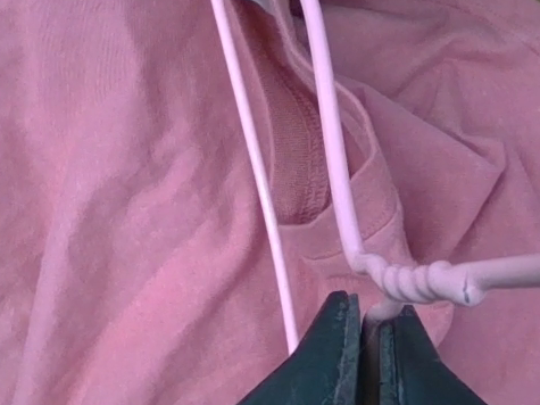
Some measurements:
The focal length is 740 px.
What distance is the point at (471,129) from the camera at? 328 millimeters.
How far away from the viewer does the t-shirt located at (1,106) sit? 323 millimeters.
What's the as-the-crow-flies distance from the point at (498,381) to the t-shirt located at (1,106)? 240 millimeters.
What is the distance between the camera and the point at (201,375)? 311 millimeters.
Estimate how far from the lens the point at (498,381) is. 308 millimeters.
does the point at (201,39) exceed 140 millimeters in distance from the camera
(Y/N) Y.
